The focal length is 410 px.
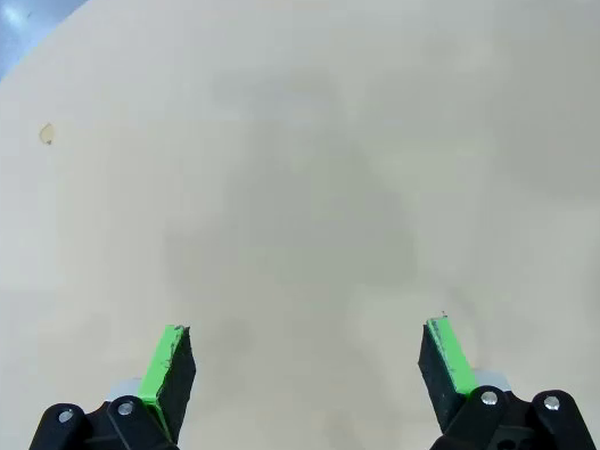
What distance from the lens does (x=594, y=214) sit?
23.3 cm

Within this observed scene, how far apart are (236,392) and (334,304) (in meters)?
0.086

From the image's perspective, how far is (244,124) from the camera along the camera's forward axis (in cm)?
26.9

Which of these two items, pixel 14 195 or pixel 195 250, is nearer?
pixel 195 250

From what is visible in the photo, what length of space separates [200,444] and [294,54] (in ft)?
0.907

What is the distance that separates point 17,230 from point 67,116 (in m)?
0.102

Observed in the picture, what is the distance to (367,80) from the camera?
0.859 ft

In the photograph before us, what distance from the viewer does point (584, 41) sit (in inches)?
9.64

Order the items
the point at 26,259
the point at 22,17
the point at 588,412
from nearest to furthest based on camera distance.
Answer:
the point at 588,412 → the point at 26,259 → the point at 22,17

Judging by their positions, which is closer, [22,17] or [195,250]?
[195,250]

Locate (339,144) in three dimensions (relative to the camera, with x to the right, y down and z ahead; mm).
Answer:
(25, -52, 259)

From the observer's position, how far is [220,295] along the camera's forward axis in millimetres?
259

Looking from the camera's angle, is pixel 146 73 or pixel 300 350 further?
pixel 146 73

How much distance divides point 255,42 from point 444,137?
5.78 inches

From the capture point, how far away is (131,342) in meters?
0.263

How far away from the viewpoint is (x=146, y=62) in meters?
0.284

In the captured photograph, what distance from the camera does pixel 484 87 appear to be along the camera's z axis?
0.252 meters

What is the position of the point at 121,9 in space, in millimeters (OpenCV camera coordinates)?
(-153, -181, 295)

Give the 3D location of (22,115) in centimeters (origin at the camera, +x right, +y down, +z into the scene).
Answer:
(-24.4, -9.4, 29.6)

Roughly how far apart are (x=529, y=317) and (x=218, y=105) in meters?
0.252

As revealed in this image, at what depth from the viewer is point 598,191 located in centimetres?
23.4

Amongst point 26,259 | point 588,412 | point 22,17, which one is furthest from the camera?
point 22,17

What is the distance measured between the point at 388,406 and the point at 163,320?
0.157m
